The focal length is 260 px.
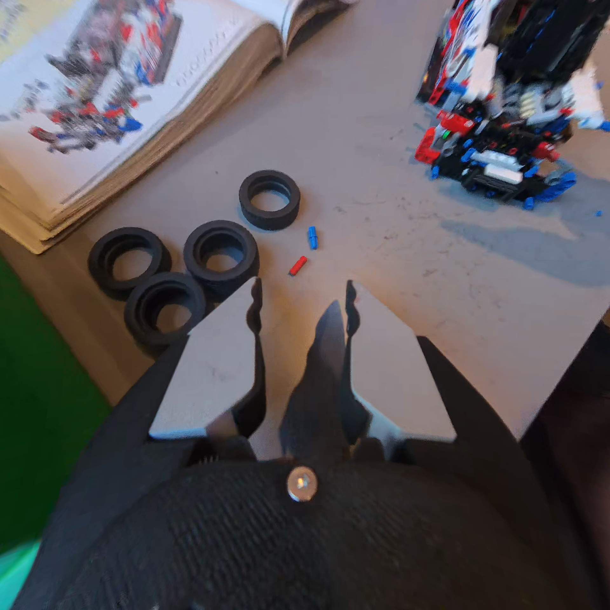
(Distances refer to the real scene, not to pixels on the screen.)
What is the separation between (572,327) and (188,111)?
1.046ft

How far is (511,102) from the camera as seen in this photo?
20.2 centimetres

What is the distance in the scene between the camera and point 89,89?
0.622 ft

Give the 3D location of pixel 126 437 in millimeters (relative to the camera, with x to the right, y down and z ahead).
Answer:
(-43, 32, 61)

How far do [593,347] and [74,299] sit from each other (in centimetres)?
44.6

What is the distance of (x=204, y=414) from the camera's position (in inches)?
2.61

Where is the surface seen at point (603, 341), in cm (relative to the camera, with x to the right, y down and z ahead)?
(30.4, 3.7, 26.1)

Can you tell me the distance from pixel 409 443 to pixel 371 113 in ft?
0.892

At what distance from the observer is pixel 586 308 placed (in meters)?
0.184

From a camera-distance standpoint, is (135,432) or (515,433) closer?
(135,432)

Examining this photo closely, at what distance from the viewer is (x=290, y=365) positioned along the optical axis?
0.506 feet

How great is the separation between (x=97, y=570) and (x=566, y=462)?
26.4 centimetres

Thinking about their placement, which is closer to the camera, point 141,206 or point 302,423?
point 302,423

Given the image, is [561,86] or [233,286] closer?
[233,286]

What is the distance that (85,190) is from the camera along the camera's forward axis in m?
0.166

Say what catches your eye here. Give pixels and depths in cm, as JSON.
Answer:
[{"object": "open instruction book", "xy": [99, 99], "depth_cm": 18.8}, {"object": "small red pin", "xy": [297, 265], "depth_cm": 17.2}, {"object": "blue pin", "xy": [312, 237], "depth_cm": 17.9}, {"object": "partly built car model", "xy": [495, 155], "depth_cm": 19.9}]

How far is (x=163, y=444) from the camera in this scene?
6.0cm

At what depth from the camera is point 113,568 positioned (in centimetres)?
4.0
